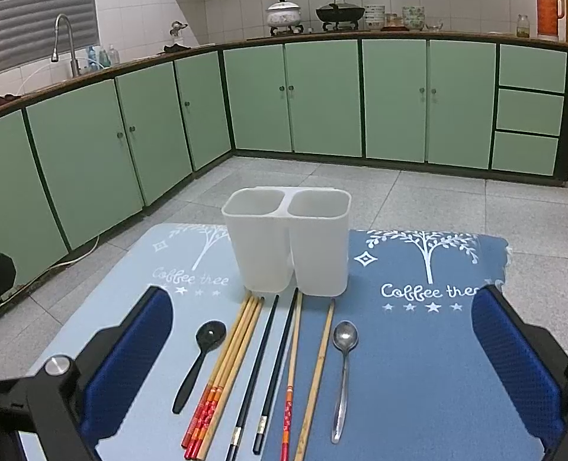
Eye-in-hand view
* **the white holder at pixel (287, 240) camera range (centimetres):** 43
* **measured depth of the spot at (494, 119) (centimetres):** 157
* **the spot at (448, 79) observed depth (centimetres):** 158
